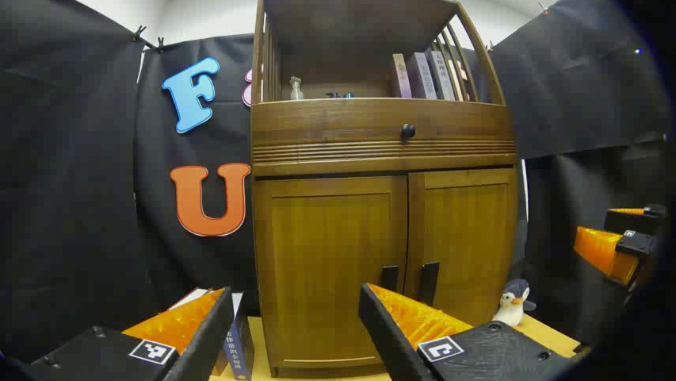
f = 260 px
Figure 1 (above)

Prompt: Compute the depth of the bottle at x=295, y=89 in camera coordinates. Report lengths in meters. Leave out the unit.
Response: 0.714

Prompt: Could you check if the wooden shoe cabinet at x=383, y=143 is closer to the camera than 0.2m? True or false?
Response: False.

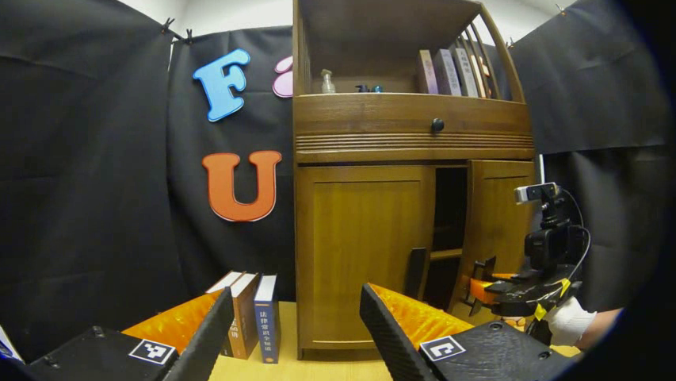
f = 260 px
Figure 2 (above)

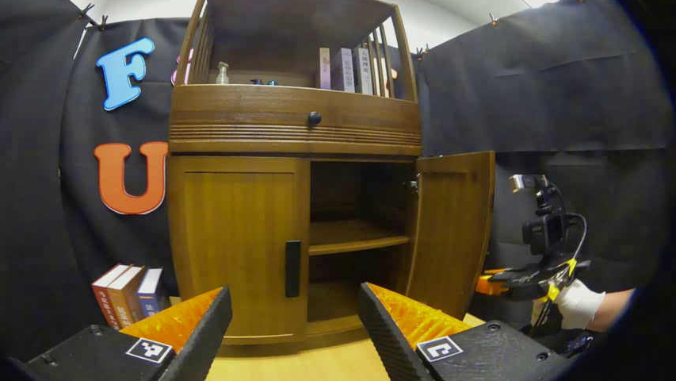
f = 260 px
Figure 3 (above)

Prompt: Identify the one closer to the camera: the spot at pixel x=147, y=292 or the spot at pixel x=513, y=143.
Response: spot at pixel x=147, y=292

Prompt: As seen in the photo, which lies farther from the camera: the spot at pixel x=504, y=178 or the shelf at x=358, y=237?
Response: spot at pixel x=504, y=178

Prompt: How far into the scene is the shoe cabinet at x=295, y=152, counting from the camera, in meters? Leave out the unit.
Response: 0.464

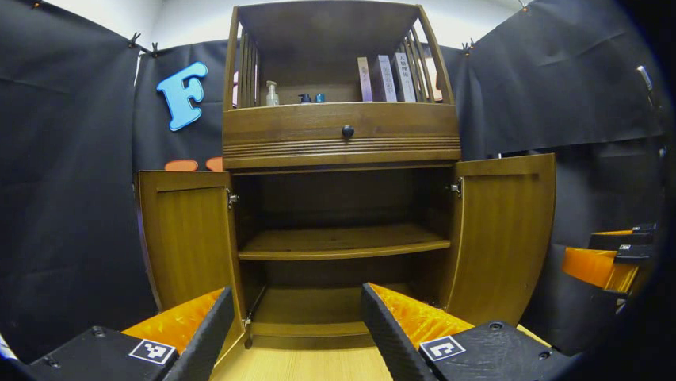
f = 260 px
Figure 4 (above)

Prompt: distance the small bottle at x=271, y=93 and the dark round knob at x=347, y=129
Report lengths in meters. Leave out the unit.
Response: 0.448

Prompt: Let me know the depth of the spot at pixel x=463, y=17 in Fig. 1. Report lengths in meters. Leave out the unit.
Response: 0.473

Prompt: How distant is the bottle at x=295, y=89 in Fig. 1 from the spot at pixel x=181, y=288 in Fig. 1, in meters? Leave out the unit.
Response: 0.954

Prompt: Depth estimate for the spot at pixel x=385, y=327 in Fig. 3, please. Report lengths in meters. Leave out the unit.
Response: 0.105

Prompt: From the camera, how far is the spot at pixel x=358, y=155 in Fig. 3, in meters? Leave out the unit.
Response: 0.521

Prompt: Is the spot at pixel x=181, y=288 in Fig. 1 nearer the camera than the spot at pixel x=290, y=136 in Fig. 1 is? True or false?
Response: False.

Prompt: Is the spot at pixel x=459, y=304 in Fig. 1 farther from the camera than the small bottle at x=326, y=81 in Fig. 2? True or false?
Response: False.

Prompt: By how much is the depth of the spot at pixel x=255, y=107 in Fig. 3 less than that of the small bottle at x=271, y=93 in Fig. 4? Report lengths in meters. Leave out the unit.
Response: 0.359

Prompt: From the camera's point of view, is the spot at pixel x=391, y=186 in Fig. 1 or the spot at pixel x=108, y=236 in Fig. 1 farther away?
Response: spot at pixel x=108, y=236 in Fig. 1

